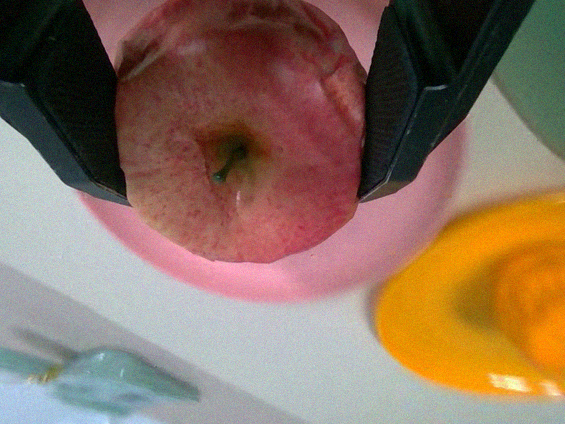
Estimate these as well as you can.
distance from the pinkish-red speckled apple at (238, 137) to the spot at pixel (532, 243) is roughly 7.3 in
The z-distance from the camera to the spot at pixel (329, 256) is 8.6 in.
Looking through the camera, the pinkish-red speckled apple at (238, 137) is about 3.2 in away.
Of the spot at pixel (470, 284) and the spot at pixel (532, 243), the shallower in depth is the spot at pixel (532, 243).
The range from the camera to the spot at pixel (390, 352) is 10.6 in.
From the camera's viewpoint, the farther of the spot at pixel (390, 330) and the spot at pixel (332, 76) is the spot at pixel (390, 330).
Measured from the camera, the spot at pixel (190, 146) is 3.1 in away.
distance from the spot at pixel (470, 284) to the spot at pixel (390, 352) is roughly 3.4 in
